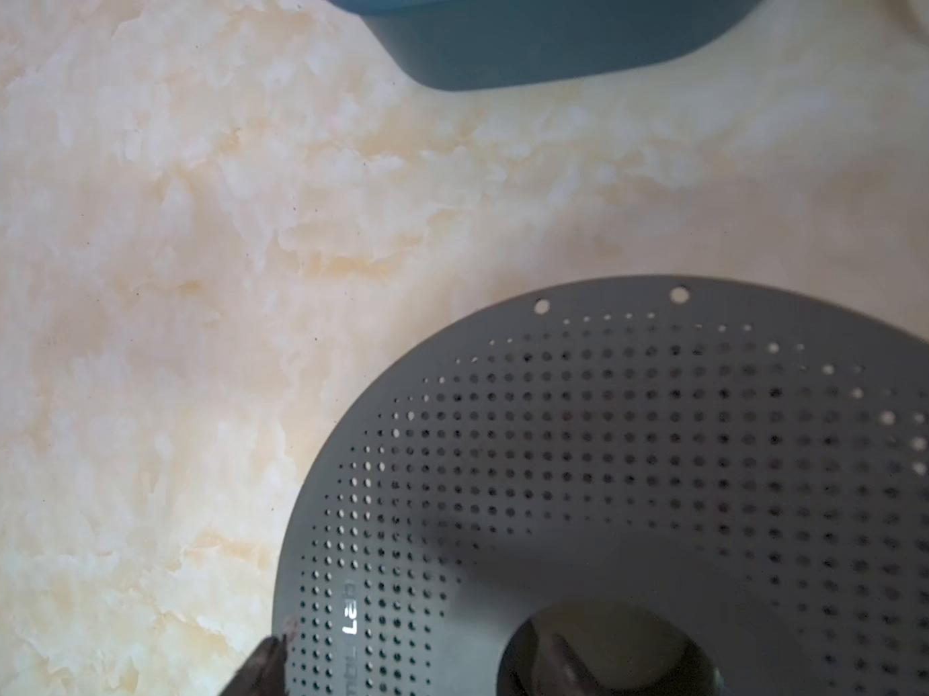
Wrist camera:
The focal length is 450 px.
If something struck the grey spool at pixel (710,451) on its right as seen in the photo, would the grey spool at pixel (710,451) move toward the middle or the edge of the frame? The middle.
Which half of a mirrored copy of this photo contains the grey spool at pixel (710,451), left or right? Left.
